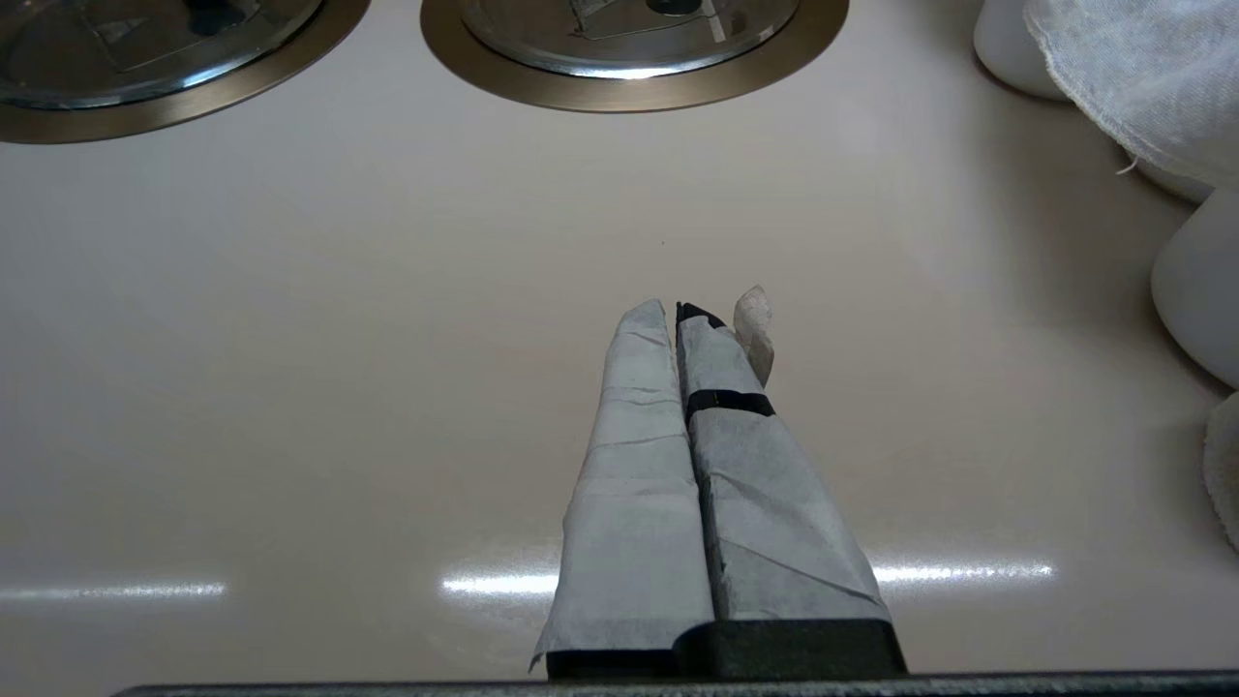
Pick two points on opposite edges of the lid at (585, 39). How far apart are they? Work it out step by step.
True span ≈ 19.3 cm
Opposite edges: (479, 39), (767, 39)
Apparent span = 767 - 479 = 288 px
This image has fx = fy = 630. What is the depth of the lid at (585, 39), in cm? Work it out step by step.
Depth = focal length · true span / apparent span = 630 · 19.3 / 288 = 42.2 cm
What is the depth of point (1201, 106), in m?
0.207
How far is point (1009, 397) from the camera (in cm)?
25.3
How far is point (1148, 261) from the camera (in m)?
0.293
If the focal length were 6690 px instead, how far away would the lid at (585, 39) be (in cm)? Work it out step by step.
Depth = focal length · true span / apparent span = 6690 · 19.3 / 288 = 448.3 cm
